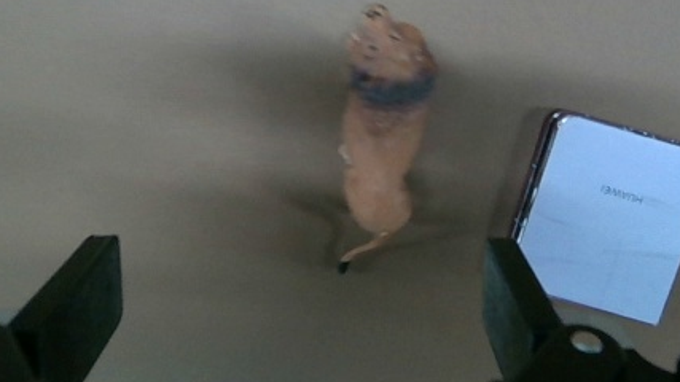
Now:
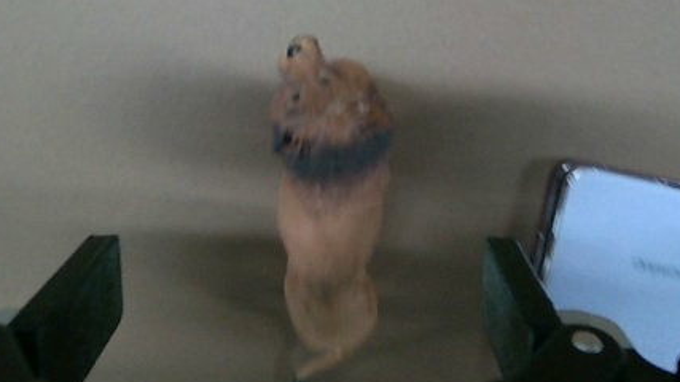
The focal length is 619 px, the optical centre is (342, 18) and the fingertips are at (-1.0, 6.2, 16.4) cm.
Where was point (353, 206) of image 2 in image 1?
[404, 128]
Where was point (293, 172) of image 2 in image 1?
[364, 101]
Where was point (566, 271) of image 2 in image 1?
[549, 193]
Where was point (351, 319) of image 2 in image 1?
[394, 212]
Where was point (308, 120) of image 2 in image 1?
[381, 64]
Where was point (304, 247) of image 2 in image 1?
[365, 157]
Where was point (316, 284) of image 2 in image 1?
[371, 184]
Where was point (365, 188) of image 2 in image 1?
[414, 116]
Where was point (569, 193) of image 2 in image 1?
[557, 135]
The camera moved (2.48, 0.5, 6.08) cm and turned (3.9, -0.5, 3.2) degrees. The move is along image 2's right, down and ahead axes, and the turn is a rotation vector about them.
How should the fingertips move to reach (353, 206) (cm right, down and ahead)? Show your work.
Same point in image 1: (404, 128)
Lens distortion: small
With the camera's turn undone = (404, 128) rotated by (-3.9, 0.5, -3.2) degrees = (418, 168)
Shift in x = 418 - 353 = 65 px
Pixels from centre = 418 - 342 = 76 px
Depth = (focal length * move right - pixels from centre * move ahead) / shift = (619 * 2.48 - 76 * 6.08) / 65 = (1535.12 - 462.08) / 65 = 1073.04 / 65 = 16.5 cm
Right of the camera = (x - centre x) * depth / focal length = (353 - 342) * 16.5 / 619 = 0.3 cm
Down from the camera = (y - centre y) * depth / focal length = (206 - 18) * 16.5 / 619 = 5.0 cm
Offset = (right, down, depth) - fingertips = (0.3, 5.0, 16.5) - (-1.0, 6.2, 16.4) = (1.3, -1.2, 0.1) cm
Between the fingers? maybe
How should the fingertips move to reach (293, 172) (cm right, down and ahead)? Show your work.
Same point in image 1: (364, 101)
Lens distortion: small
With the camera's turn undone = (364, 101) rotated by (-3.9, 0.5, -3.2) degrees = (376, 143)
Shift in x = 376 - 293 = 83 px
Pixels from centre = 376 - 342 = 34 px
Depth = (focal length * move right - pixels from centre * move ahead) / shift = (619 * 2.48 - 34 * 6.08) / 83 = (1535.12 - 206.72) / 83 = 1328.4 / 83 = 16.0 cm
Right of the camera = (x - centre x) * depth / focal length = (293 - 342) * 16.0 / 619 = -1.3 cm
Down from the camera = (y - centre y) * depth / focal length = (172 - 18) * 16.0 / 619 = 4.0 cm
Offset = (right, down, depth) - fingertips = (-1.3, 4.0, 16.0) - (-1.0, 6.2, 16.4) = (-0.3, -2.2, -0.4) cm
Between the fingers? no
